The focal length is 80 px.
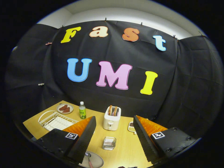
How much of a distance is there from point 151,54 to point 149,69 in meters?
0.189

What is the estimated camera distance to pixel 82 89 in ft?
2.718

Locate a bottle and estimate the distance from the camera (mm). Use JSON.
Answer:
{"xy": [82, 110], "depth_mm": 568}

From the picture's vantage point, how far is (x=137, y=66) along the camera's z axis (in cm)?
74.0

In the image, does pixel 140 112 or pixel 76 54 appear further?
pixel 140 112

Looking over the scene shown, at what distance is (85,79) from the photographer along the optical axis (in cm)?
80.4

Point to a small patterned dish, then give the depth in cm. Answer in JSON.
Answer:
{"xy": [131, 127], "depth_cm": 54.4}

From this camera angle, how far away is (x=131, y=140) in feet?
1.290

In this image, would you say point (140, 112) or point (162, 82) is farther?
point (140, 112)

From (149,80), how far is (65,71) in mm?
987

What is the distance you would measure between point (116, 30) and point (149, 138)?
3.206 ft

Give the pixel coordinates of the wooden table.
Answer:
[126, 144]

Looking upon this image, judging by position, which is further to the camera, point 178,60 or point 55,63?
point 55,63

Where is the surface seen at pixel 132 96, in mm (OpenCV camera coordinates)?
(223, 153, 807)

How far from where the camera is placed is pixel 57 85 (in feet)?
2.877

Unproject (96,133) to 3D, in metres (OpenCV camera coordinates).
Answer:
(-0.129, 0.426, 0.459)

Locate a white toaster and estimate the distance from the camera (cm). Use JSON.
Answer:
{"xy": [111, 118], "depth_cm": 48.3}

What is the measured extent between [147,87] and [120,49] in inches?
21.40

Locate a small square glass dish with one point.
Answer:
(109, 143)

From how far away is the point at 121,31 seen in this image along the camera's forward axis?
0.659 meters

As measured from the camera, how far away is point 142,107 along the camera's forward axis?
829mm

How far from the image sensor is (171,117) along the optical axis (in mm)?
633
